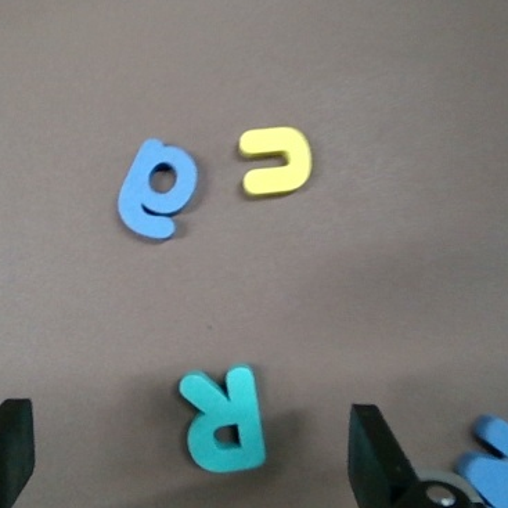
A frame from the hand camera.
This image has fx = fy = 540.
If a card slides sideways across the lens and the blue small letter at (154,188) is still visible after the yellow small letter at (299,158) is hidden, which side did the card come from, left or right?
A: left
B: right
B
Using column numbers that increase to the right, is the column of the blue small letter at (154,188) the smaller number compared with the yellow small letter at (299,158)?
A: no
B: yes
B
